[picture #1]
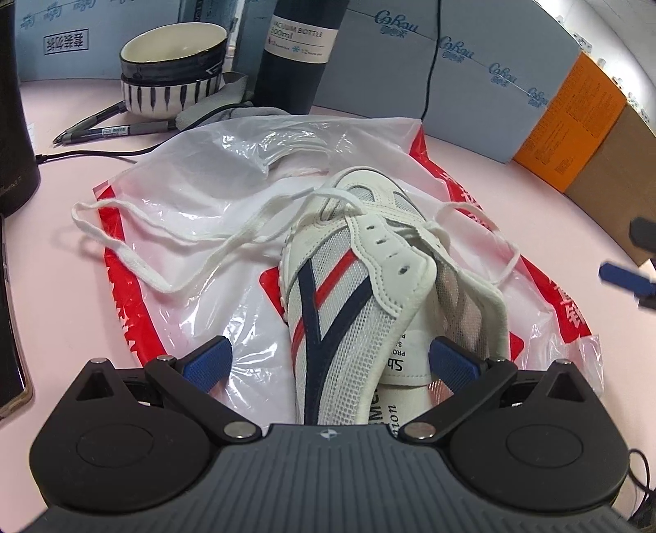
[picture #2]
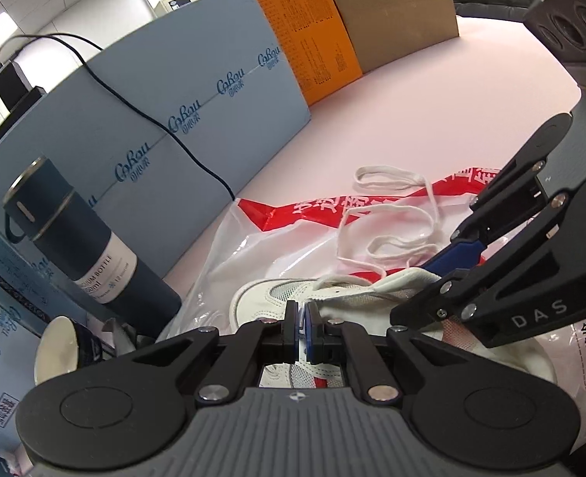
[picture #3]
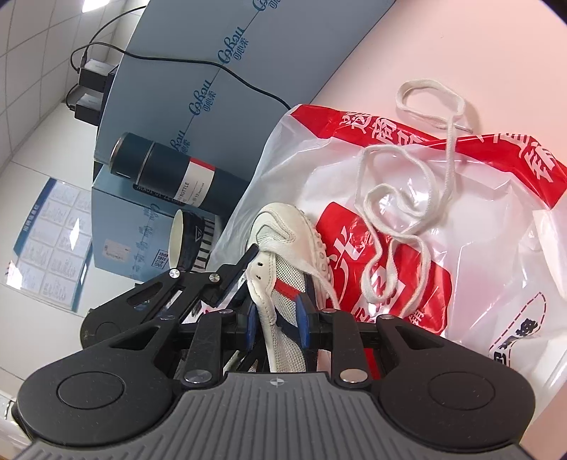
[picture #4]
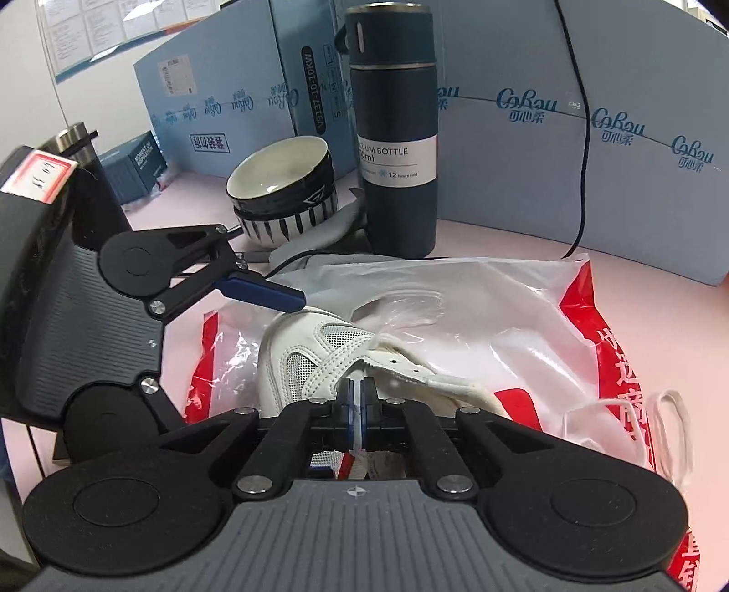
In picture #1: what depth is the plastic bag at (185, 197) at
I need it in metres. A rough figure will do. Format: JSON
{"value_m": 0.19}

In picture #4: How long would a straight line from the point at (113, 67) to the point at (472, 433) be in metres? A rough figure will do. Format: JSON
{"value_m": 2.33}

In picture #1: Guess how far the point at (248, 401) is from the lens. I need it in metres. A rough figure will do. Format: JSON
{"value_m": 0.14}

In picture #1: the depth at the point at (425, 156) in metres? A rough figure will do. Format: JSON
{"value_m": 0.32}

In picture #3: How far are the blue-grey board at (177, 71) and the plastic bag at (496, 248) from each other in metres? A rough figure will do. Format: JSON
{"value_m": 0.39}

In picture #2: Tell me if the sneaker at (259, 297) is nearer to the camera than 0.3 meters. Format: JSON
{"value": true}

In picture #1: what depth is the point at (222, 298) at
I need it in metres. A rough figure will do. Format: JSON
{"value_m": 0.17}

